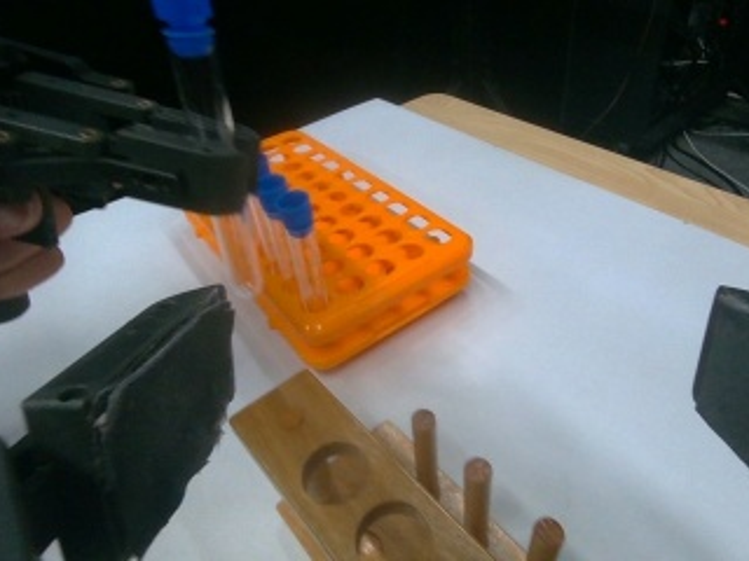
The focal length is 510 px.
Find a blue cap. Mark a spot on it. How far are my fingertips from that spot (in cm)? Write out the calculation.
Where the fingertips would meet: pixel (451, 309), depth: about 11.2 cm
Blue cap: pixel (195, 43), depth: about 15.1 cm
Forward = object depth - fingertip depth = 15.1 - 11.2 = 3.9 cm
Right of the fingertips: about -7.3 cm
Down from the fingertips: about -7.7 cm
Straight-line distance = sqrt(forward^2 + right^2 + down^2) = sqrt(3.9^2 + (-7.3)^2 + (-7.7)^2) = 11.3 cm
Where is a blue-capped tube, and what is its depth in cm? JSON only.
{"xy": [293, 204], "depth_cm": 24.4}
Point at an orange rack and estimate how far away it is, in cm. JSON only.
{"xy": [396, 251], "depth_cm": 31.8}
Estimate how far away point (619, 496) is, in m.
0.238
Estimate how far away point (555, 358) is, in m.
0.303
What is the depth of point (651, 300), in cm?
33.3
